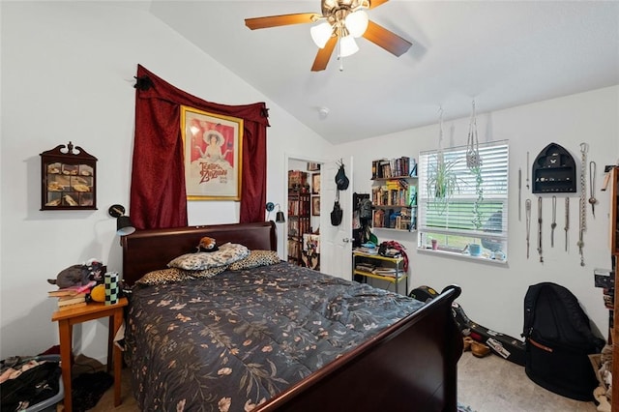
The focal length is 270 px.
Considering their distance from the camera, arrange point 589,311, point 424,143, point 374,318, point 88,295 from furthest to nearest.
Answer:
point 424,143
point 589,311
point 88,295
point 374,318

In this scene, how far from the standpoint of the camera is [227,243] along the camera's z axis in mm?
2916

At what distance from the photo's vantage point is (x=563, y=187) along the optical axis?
2.37 metres

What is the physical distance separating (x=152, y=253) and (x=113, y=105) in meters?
1.41

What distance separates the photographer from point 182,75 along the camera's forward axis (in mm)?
2863

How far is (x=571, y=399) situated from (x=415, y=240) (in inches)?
74.5

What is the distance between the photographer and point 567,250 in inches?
95.0

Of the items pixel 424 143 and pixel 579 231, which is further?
pixel 424 143

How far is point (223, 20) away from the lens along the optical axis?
2.49 meters

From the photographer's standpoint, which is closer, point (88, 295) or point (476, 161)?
point (88, 295)

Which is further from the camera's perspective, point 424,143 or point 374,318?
point 424,143

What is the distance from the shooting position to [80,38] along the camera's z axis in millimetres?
2301

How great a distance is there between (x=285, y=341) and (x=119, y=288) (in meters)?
1.52

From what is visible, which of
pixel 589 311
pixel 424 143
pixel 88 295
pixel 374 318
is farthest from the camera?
pixel 424 143

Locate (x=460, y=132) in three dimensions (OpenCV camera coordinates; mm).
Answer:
(1738, -849, 3055)

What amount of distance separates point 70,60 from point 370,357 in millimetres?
3151

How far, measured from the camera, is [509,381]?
2.21 meters

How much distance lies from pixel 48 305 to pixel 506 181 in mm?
4358

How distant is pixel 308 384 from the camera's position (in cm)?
80

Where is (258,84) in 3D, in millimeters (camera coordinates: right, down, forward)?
(-632, -1512, 3314)

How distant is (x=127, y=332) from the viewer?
187cm

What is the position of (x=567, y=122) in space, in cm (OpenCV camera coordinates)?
(231, -75, 238)

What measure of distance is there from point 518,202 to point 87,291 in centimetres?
385
